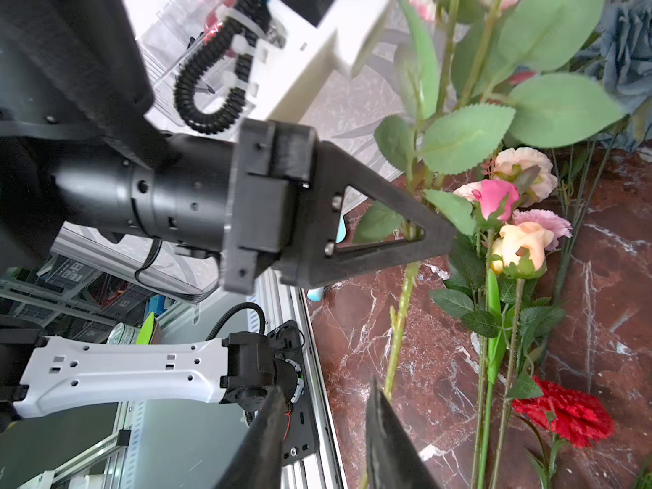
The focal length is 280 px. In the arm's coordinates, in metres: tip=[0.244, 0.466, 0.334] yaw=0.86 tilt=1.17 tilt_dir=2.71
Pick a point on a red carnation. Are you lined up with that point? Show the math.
Red carnation: pixel (582, 423)
Spot straight below the gripper: (479, 441)
Gap right in the image: about 0.091 m
Gap up in the image: about 0.010 m
Image right, in the arm's axes = (cos(yaw), sin(yaw)) = (cos(0.86), sin(0.86)) = (0.652, 0.758)
Image up, in the arm's axes = (-sin(yaw), cos(yaw)) = (-0.758, 0.652)
Move = gap right * image right + gap up * image up = 0.091 * (0.652, 0.758) + 0.010 * (-0.758, 0.652) = (0.052, 0.075) m
Goal = tip + move = (0.244, 0.466) + (0.052, 0.075) = (0.296, 0.541) m
Length of the move = sqrt(0.052^2 + 0.075^2) = 0.091 m
Lined up (within 0.02 m)? 0.091 >= 0.02, so no
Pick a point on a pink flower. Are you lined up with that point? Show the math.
Pink flower: pixel (487, 191)
Spot straight below the gripper: (479, 441)
Gap right in the image: about 0.089 m
Gap up in the image: about 0.239 m
Image right, in the arm's axes = (cos(yaw), sin(yaw)) = (cos(0.86), sin(0.86)) = (0.652, 0.758)
Image up, in the arm's axes = (-sin(yaw), cos(yaw)) = (-0.758, 0.652)
Move = gap right * image right + gap up * image up = 0.089 * (0.652, 0.758) + 0.239 * (-0.758, 0.652) = (-0.123, 0.223) m
Goal = tip + move = (0.244, 0.466) + (-0.123, 0.223) = (0.121, 0.689) m
Length of the move = sqrt((-0.123)^2 + 0.223^2) = 0.255 m
Lined up (within 0.02 m)? 0.255 >= 0.02, so no
